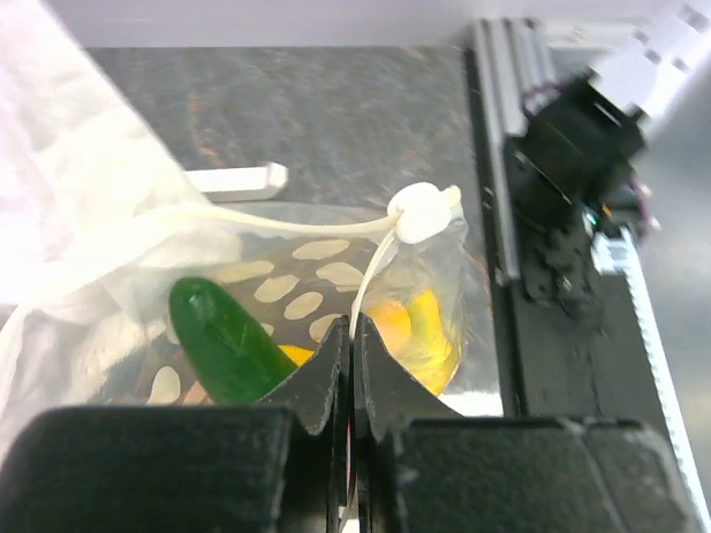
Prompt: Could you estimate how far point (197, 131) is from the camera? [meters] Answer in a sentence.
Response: From where the picture was taken, point (197, 131) is about 0.526 m away.

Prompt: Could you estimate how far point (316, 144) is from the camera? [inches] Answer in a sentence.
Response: Point (316, 144) is at a depth of 20.2 in.

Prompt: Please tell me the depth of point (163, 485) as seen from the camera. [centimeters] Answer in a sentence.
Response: From the lens, point (163, 485) is about 3.0 cm away.

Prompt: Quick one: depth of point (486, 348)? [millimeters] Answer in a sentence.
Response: In this image, the depth of point (486, 348) is roughly 402 mm.

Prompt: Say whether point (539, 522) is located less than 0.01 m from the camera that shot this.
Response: No

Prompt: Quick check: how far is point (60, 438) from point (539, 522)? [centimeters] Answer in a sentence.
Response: Point (60, 438) and point (539, 522) sit about 3.4 cm from each other.

